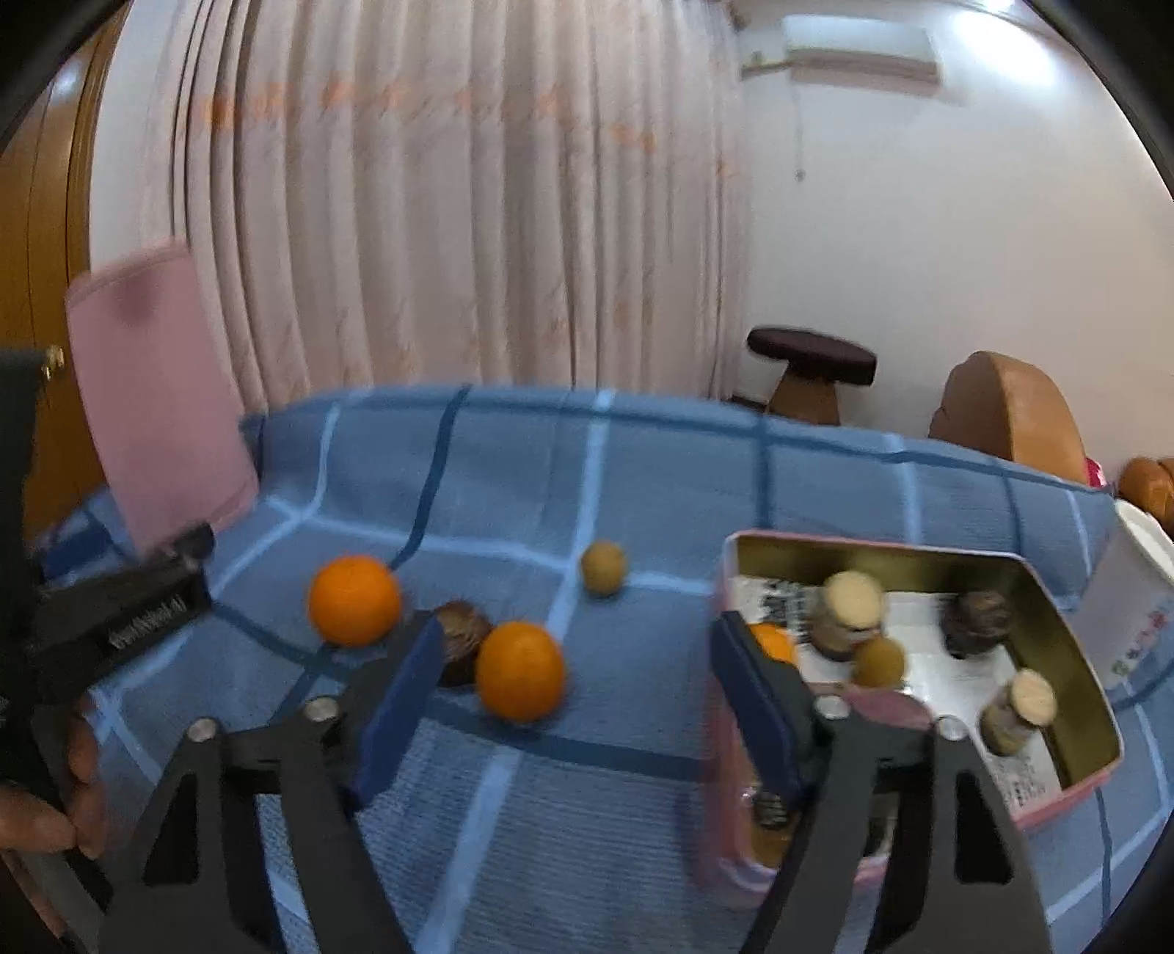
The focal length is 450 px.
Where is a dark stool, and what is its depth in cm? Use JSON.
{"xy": [809, 366], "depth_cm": 166.2}
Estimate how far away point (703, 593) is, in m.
0.23
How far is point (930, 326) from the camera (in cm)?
159.4
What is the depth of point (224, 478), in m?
0.28
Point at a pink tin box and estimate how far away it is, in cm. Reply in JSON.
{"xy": [881, 547], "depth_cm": 18.4}
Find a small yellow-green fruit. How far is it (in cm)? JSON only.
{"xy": [604, 568], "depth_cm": 22.1}
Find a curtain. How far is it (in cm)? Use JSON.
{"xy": [439, 219], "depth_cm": 93.2}
